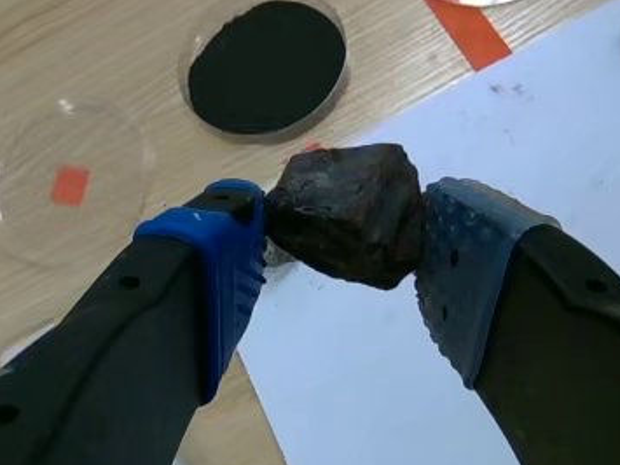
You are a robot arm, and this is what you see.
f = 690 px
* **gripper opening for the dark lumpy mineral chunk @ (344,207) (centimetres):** 3.2
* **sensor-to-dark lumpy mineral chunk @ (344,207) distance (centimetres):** 13.4
